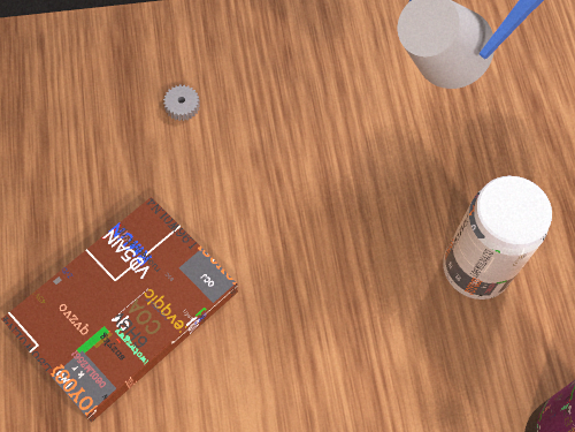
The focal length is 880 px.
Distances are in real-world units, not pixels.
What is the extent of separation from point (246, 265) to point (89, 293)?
0.511ft

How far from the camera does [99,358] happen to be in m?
0.81

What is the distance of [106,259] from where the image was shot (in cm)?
85.2

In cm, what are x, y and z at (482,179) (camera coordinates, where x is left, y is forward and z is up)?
(-20.5, 93.1, 3.9)

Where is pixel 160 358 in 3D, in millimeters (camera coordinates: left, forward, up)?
(120, 834, -135)

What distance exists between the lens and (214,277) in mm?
849

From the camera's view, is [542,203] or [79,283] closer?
[542,203]

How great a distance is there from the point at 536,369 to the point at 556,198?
0.611 feet

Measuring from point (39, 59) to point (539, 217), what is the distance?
56.2 centimetres

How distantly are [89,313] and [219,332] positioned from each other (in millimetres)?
124

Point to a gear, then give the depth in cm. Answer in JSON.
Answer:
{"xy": [186, 101], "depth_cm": 94.3}

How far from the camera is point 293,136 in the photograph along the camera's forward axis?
94.4cm

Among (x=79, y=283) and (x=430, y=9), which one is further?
(x=79, y=283)

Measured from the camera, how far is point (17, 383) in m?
0.83

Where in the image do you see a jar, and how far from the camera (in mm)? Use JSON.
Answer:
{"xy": [497, 236], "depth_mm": 749}

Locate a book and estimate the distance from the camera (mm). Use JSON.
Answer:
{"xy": [121, 308], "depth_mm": 833}

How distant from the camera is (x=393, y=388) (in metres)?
0.84

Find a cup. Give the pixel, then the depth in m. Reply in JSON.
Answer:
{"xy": [444, 40], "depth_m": 0.708}

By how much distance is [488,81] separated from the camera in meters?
0.98

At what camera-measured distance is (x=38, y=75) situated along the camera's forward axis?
0.96 metres
